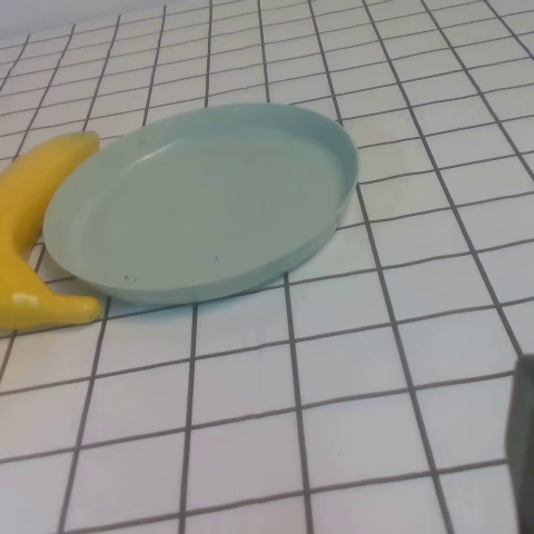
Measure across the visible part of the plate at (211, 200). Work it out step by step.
Actual size ≈ 18.5 cm
Opposite edges: (45, 244), (356, 166)
Apparent size = √((356 - 45)² + (244 - 166)²) = 321 px
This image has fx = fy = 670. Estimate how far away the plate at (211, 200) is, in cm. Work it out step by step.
Depth = focal length × actual size / apparent size = 670 × 18.5 / 321 = 38.6 cm
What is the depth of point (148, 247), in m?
0.394
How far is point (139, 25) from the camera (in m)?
0.704
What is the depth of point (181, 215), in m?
0.415
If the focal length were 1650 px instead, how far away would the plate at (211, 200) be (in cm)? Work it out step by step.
Depth = focal length × actual size / apparent size = 1650 × 18.5 / 321 = 95.1 cm
